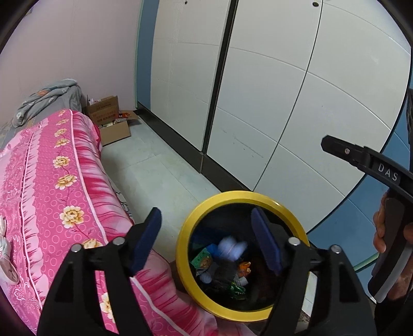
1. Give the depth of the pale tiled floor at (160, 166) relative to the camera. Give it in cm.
approx. 112.8 cm
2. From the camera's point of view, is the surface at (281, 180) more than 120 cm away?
no
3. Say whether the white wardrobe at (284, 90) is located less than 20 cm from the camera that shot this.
no
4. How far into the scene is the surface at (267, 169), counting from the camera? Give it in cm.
approx. 68.0 cm
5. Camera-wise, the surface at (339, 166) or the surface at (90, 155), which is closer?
the surface at (90, 155)
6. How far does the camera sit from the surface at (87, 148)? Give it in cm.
approx. 35.1 cm
